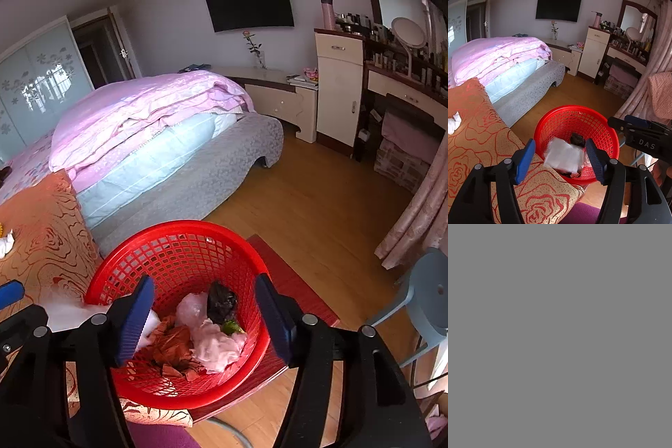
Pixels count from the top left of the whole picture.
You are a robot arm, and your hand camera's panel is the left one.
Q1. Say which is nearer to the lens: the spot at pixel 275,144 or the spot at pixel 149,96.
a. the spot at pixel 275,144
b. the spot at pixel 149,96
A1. b

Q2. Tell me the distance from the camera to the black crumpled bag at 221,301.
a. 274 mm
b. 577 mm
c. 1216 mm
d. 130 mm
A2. a

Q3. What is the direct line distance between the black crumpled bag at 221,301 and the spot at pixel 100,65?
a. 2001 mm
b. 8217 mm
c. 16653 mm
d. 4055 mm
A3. d

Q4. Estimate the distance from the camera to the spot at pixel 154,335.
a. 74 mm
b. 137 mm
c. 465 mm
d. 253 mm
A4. d

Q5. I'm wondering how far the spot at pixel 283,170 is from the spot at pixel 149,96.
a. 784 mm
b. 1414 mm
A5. a

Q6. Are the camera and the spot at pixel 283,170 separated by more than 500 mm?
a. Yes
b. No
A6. a

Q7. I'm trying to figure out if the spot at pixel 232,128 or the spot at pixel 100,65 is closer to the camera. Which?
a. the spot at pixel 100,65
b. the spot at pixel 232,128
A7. b

